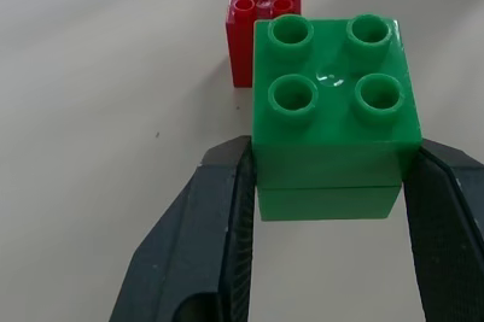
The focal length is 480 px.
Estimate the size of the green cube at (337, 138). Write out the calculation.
Real span ≈ 4.6 cm
Endpoints: (337, 18), (337, 218)
Span in pixels = 218 − 18 = 200 px
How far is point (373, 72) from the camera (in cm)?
9.9
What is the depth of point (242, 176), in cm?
8.1
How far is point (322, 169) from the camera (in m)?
0.096
